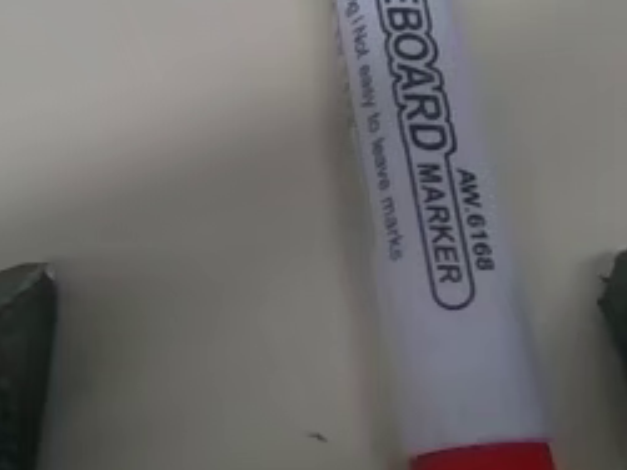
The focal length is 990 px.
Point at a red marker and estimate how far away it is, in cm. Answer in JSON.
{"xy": [470, 413], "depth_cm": 9.3}
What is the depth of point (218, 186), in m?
0.112
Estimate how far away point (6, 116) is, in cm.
11.6
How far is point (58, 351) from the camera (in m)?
0.104
